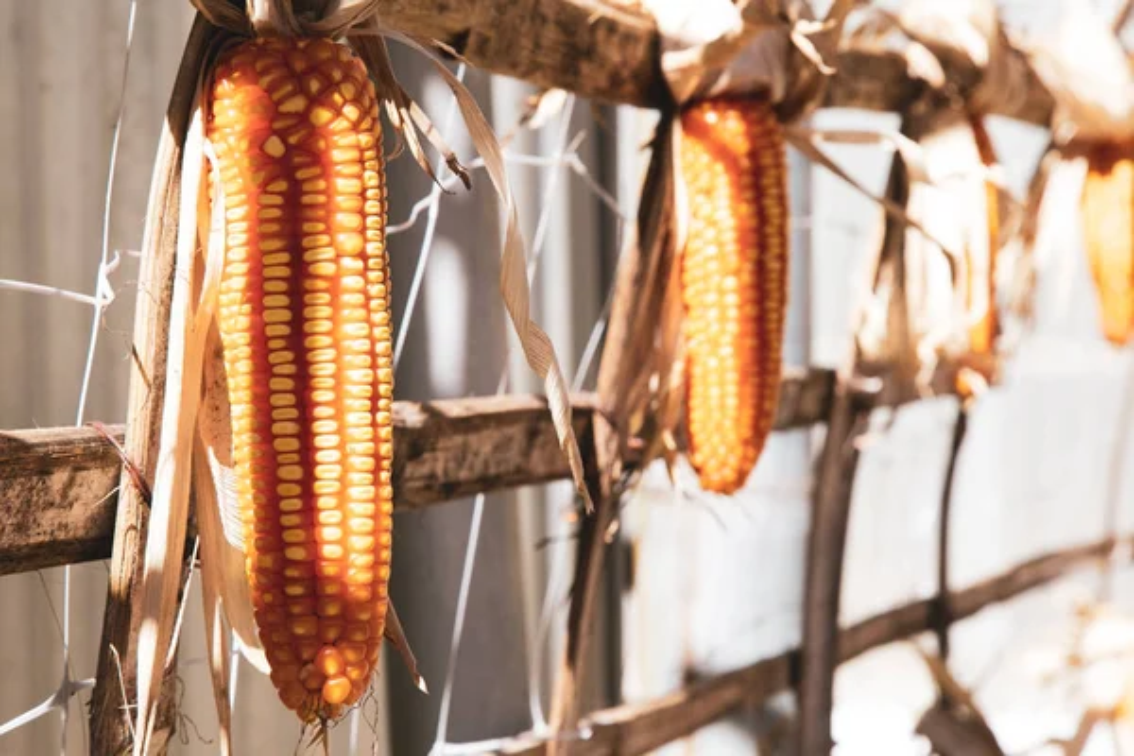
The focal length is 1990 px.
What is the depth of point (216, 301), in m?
0.631
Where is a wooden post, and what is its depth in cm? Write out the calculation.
Position in the image: (838, 496)
Opposite edges: (804, 751), (900, 161)
Size in pixels = sqrt((900 - 804)**2 + (751 - 161)**2) = 598 px
True size ~ 33.2 cm
Depth = focal length * true size / size in pixels = 1990 * 33.2 / 598 = 110.5 cm
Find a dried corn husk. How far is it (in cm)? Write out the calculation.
Position in the image: (934, 259)
Opposite edges: (911, 390), (961, 114)
Size in pixels = sqrt((961 - 911)**2 + (390 - 114)**2) = 280 px
True size ~ 14.0 cm
Depth = focal length * true size / size in pixels = 1990 * 14.0 / 280 = 99.5 cm
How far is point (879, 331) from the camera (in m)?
1.034
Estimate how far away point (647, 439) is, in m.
0.858
